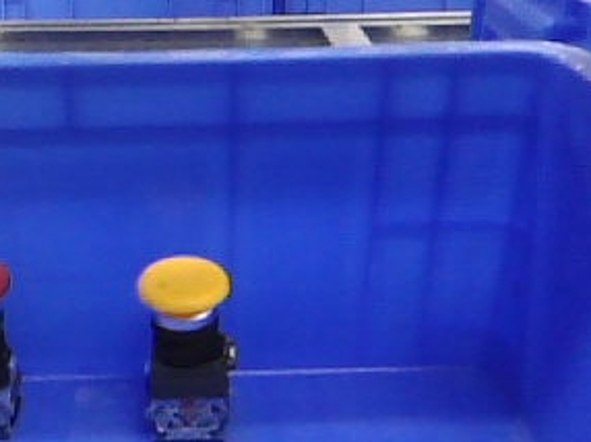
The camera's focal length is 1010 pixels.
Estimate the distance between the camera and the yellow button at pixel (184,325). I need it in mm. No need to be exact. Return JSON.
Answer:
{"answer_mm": 396}
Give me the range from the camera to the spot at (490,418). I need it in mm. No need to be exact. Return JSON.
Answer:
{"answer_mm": 446}
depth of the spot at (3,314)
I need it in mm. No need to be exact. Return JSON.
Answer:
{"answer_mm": 407}
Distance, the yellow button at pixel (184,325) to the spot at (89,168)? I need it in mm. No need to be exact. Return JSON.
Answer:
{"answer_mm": 80}
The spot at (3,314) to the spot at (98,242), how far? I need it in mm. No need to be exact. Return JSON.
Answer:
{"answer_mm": 52}
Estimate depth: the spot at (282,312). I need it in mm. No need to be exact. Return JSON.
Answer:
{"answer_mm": 457}
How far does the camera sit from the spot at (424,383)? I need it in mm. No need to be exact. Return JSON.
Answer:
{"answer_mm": 467}
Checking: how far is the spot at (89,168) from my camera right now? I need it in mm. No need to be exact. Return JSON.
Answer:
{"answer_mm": 419}
